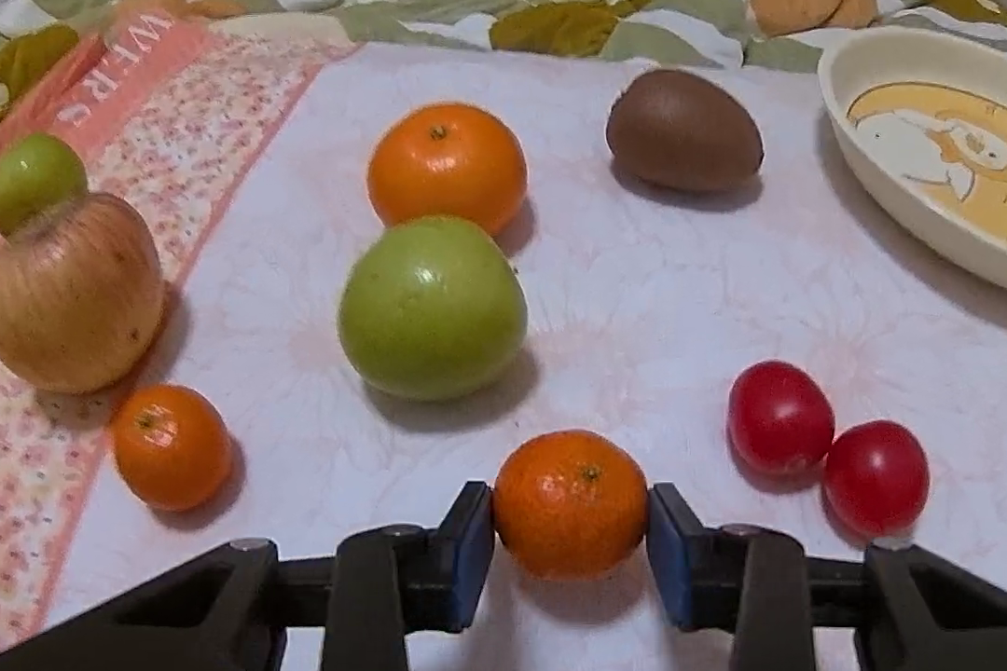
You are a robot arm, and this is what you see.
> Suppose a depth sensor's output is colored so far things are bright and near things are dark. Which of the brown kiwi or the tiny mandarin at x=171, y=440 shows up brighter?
the brown kiwi
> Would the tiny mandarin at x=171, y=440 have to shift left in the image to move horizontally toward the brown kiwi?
no
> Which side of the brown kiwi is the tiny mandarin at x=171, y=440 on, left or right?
left
